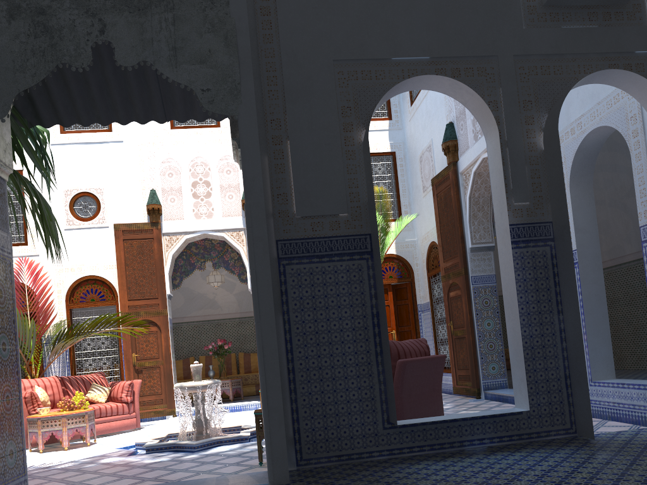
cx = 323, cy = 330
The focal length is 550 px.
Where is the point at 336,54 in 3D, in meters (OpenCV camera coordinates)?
(0.06, -1.38, 2.77)

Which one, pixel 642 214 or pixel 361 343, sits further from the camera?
pixel 642 214

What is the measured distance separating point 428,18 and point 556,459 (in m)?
2.25

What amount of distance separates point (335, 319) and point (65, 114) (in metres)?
2.06

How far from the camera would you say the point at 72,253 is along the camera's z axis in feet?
23.1

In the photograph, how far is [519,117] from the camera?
2.87 metres

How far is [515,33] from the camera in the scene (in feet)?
9.50

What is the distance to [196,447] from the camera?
13.8 ft

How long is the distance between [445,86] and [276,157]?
36.3 inches

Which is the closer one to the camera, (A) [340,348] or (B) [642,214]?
(A) [340,348]

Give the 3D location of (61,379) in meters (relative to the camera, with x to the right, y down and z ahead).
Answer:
(-2.84, 0.54, 6.00)

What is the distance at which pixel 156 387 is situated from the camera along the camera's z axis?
22.9 ft

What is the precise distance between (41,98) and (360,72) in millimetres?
1828

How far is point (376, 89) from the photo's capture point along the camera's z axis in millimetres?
2794

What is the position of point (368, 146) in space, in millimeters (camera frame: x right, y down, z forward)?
(215, -872, 2634)

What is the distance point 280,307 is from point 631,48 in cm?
235

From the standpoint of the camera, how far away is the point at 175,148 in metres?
7.26

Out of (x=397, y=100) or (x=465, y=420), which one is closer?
(x=465, y=420)

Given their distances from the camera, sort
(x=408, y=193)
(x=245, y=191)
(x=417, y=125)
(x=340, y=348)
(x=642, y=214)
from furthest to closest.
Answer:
(x=408, y=193) → (x=417, y=125) → (x=642, y=214) → (x=340, y=348) → (x=245, y=191)

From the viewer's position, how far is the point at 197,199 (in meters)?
7.26

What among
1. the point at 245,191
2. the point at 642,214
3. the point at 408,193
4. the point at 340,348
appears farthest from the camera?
the point at 408,193

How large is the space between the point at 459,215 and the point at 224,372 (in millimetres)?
4091

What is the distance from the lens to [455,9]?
2.86 m
